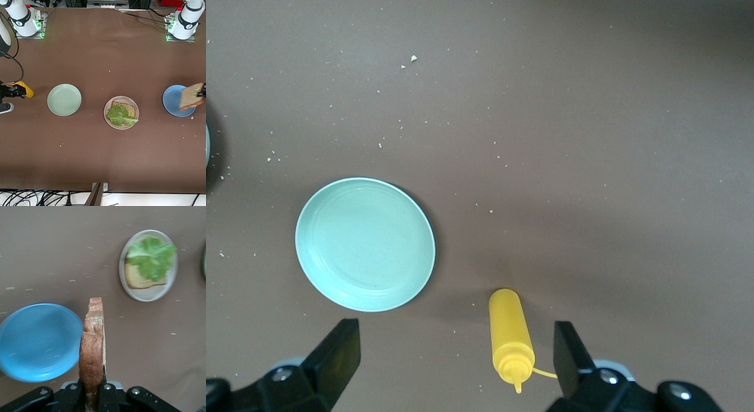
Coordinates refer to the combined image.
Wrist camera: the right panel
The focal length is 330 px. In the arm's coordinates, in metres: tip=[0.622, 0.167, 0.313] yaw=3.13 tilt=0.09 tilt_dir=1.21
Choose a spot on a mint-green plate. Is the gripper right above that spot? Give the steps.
Mint-green plate: at (364, 244)
Where the gripper would land: (478, 206)
Gap right in the picture: about -0.168 m
Gap up in the picture: about -0.055 m
Picture right, in the arm's axes = (cos(yaw), sin(yaw)) = (cos(3.13), sin(3.13)) = (-1.000, 0.012)
Picture up, in the arm's axes = (-sin(yaw), cos(yaw)) = (-0.012, -1.000)
Move = gap right * picture right + gap up * picture up = -0.168 * (-1.000, 0.012) + (-0.055) * (-0.012, -1.000) = (0.169, 0.053) m
Goal = tip + move = (0.622, 0.167) + (0.169, 0.053) = (0.791, 0.220) m
Distance to move = sqrt(0.169^2 + 0.053^2) = 0.177 m
Lined up (within 0.02 m)? 0.177 >= 0.02, so no
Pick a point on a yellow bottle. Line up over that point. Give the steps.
Yellow bottle: at (512, 336)
Where the gripper would land: (478, 206)
Gap right in the picture: about 0.042 m
Gap up in the picture: about -0.130 m
Picture right, in the arm's axes = (cos(yaw), sin(yaw)) = (cos(3.13), sin(3.13)) = (-1.000, 0.012)
Picture up, in the arm's axes = (-sin(yaw), cos(yaw)) = (-0.012, -1.000)
Move = gap right * picture right + gap up * picture up = 0.042 * (-1.000, 0.012) + (-0.130) * (-0.012, -1.000) = (-0.040, 0.131) m
Goal = tip + move = (0.622, 0.167) + (-0.040, 0.131) = (0.582, 0.298) m
Distance to move = sqrt((-0.040)^2 + 0.131^2) = 0.137 m
Lined up already (within 0.02 m)? 0.137 >= 0.02, so no
